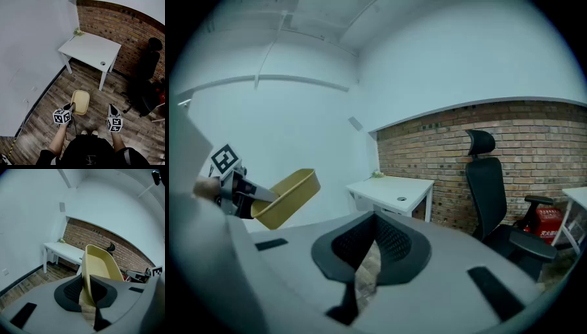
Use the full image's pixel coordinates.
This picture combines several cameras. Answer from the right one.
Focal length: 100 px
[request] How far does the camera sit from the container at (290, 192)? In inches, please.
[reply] 5.5 in
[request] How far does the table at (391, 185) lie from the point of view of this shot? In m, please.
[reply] 0.971 m
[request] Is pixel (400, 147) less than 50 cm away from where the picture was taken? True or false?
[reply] false
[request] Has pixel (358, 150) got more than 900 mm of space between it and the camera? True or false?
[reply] true
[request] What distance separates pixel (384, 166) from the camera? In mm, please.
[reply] 1433 mm
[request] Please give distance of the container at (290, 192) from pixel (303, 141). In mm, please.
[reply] 1072 mm
